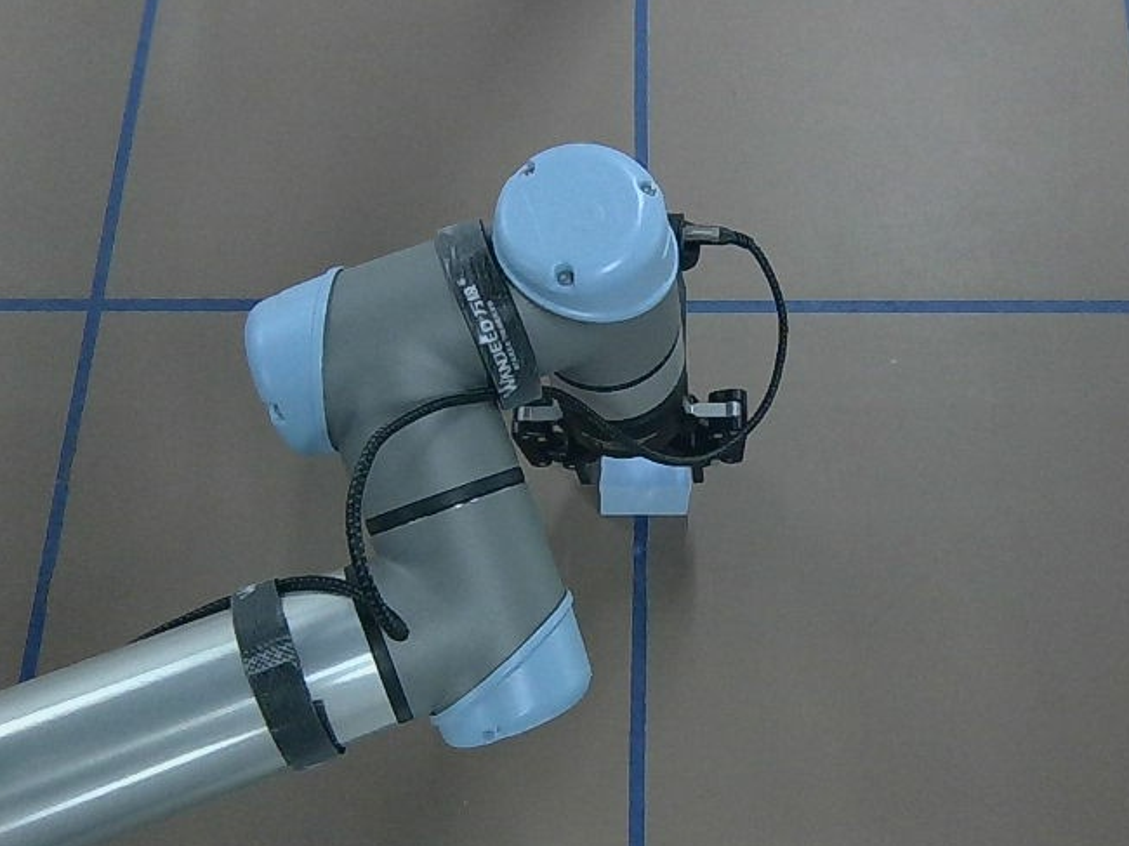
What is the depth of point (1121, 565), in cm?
83.1
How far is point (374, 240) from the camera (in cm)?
92.2
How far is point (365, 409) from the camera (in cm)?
52.7
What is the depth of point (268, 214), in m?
0.93
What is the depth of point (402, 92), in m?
0.96
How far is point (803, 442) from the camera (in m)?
0.86
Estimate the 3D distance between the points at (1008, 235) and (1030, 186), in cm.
4.6
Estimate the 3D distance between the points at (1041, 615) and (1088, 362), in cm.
19.7
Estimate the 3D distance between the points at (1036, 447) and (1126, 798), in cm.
24.2
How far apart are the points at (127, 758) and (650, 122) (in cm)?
64.1
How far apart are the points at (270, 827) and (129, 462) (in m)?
0.28
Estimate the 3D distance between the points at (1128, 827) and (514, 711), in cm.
45.2
